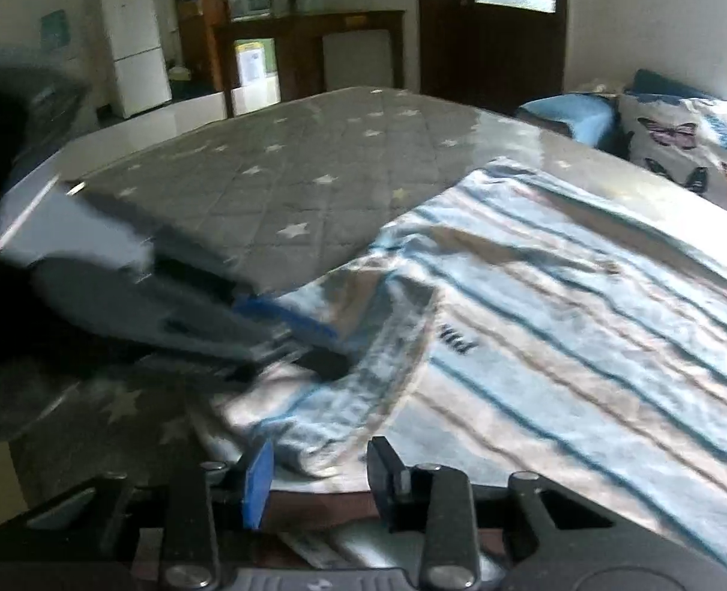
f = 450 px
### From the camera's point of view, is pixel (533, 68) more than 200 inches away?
No

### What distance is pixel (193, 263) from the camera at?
194 millimeters

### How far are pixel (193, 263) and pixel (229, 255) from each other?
137 millimeters

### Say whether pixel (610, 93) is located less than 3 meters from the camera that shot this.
Yes

